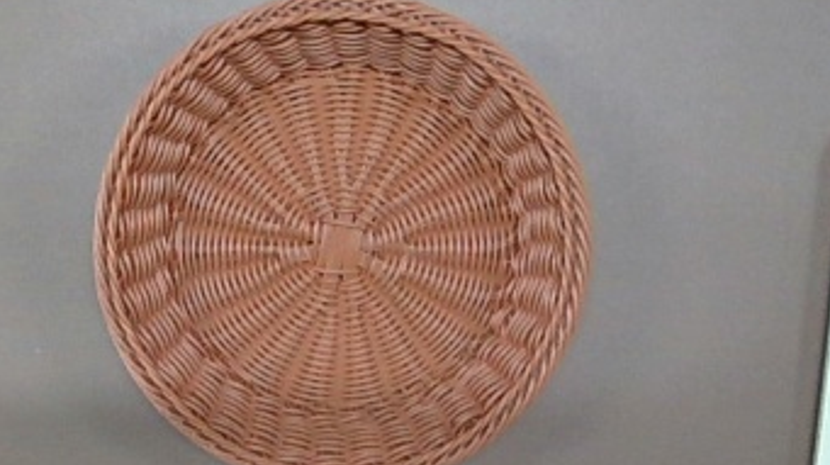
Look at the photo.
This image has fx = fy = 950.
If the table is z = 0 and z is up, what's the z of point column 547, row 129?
Its height is 0.057m.

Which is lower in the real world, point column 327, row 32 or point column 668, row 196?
Point column 668, row 196 is lower.

